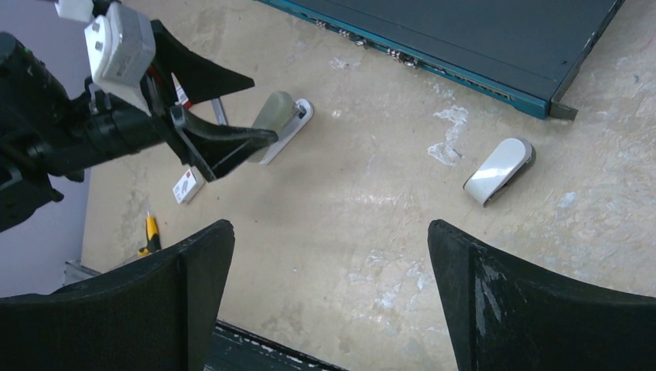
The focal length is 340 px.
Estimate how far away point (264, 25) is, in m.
0.480
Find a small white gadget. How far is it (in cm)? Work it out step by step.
Position in the image: (498, 170)
Endpoints: (469, 194), (527, 141)
Apparent span = √((527 - 469)² + (194 - 141)²) = 79 px
Actual span ≈ 6.2 cm
Distance from the camera = focal length · actual span / apparent span = 340 · 6.2 / 79 = 26.7 cm
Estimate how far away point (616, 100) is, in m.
0.267
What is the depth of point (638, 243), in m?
0.254
